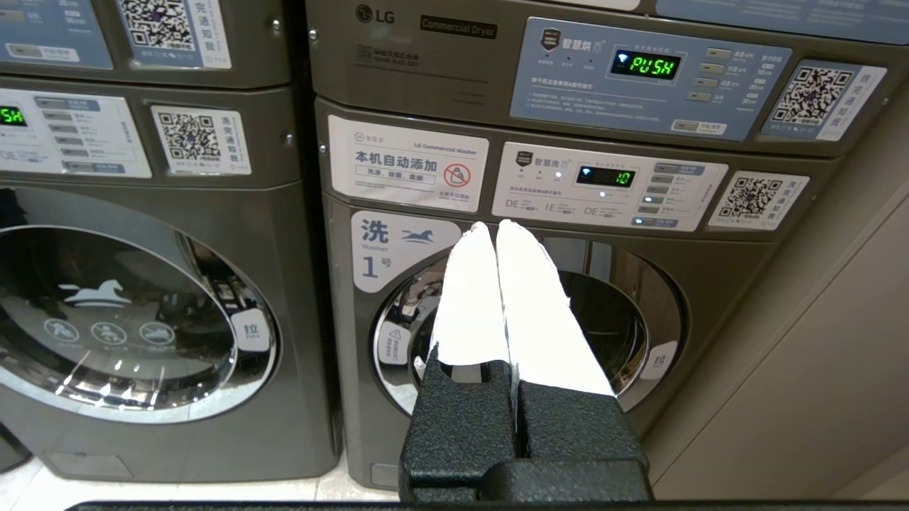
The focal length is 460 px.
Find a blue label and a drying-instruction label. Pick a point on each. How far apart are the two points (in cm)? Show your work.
Blue label: at (841, 23), depth ≈ 46.1 cm
Drying-instruction label: at (402, 165), depth ≈ 56.3 cm
Gap across the image ≈ 46.8 cm
Depth gap = 56.3 - 46.1 = 10.2 cm
Distance = √(gap across the image² + depth gap²) = √(46.8² + 10.2²) = 47.9 cm
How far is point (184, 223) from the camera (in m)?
0.631
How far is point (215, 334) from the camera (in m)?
0.789
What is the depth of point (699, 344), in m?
0.817
